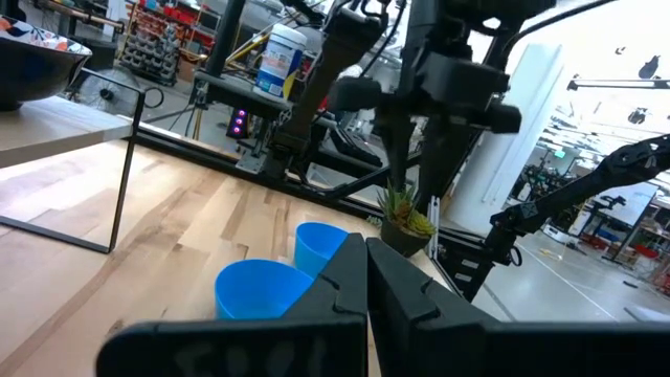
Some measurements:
Along the gripper's own axes, the patterned bowl at (43, 62) is offset from the fingertips by 23 centimetres to the left, 6 centimetres up and 17 centimetres forward.
Aiming the tool tip at the blue bowl at (262, 286) without moving forward requires 10 centimetres to the left and 18 centimetres down.
